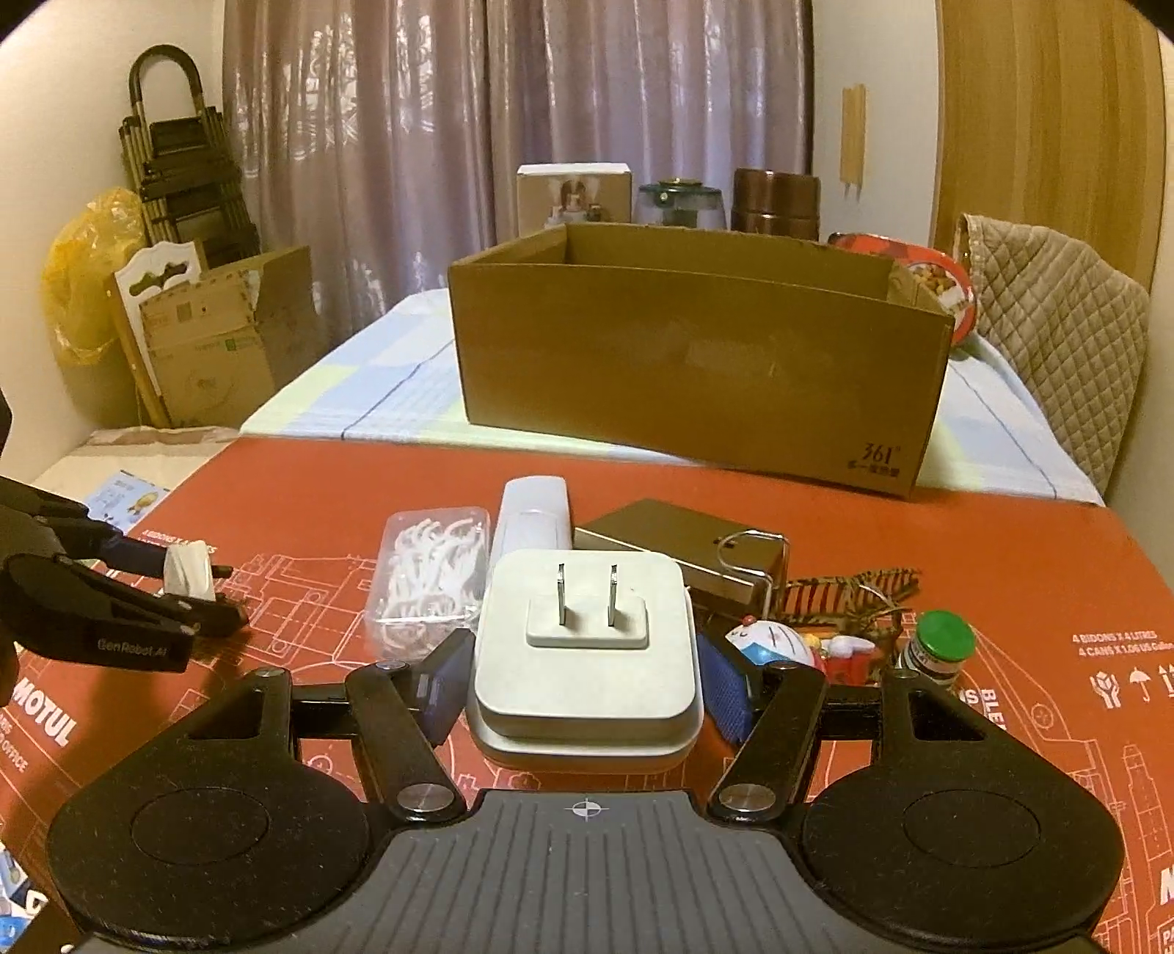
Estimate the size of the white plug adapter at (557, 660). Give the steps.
Physical span ≈ 4.9 cm
Endpoints: (475, 659), (698, 663)
Span in pixels = sqrt((698 - 475)^2 + (663 - 659)^2) = 223 px
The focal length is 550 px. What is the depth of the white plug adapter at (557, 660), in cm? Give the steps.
Depth = focal length * physical span / span in pixels = 550 * 4.9 / 223 = 12.1 cm
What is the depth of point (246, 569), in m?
0.288
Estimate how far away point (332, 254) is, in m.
1.545
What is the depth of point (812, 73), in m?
1.008
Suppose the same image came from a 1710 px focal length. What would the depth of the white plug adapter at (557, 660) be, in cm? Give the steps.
Depth = focal length * physical span / span in pixels = 1710 * 4.9 / 223 = 37.6 cm
